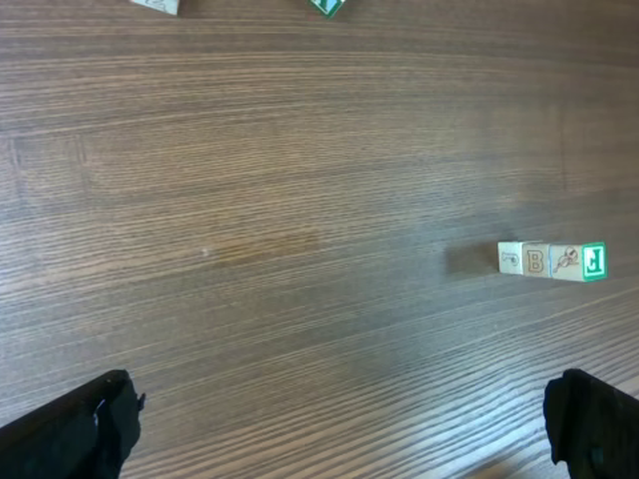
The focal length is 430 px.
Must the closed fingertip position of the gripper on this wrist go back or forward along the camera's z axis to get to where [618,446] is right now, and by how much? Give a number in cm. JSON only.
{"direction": "back", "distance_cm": 2.4}

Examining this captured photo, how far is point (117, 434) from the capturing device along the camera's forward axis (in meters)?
0.09

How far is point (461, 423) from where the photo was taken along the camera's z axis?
392 mm

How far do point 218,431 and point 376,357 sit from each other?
13.5 cm

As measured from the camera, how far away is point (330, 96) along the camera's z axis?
0.35 m

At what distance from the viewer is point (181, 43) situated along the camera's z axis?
0.32 meters

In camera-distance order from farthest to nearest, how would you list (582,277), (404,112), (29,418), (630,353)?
(630,353)
(404,112)
(582,277)
(29,418)

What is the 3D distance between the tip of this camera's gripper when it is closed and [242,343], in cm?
24.4

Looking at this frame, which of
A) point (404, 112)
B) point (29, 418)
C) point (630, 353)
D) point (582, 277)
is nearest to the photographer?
point (29, 418)

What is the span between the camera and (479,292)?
40.2cm

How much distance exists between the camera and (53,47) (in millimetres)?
289

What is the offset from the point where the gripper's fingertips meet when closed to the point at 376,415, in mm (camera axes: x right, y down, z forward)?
(43, 116, 267)

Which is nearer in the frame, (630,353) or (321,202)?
(321,202)

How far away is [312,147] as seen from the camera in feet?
1.14

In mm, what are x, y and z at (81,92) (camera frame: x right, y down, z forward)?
(-156, -97, 294)

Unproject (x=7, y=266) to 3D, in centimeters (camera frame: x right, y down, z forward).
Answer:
(-19.3, 1.7, 27.9)

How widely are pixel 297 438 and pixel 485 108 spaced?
0.34m

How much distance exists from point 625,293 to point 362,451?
357mm

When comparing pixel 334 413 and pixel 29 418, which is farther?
pixel 334 413

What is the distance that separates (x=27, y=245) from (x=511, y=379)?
41.9cm

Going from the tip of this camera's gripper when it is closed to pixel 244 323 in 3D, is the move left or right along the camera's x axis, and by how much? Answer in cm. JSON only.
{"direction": "left", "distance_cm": 6.1}

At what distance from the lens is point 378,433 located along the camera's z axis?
0.36 m

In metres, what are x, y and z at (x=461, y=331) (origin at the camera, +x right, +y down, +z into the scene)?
(0.132, 0.086, 0.394)

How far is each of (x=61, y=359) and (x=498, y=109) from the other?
41.8 centimetres

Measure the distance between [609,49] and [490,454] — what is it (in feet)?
1.51

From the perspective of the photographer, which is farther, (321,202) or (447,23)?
(447,23)

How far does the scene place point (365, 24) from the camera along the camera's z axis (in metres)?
0.36
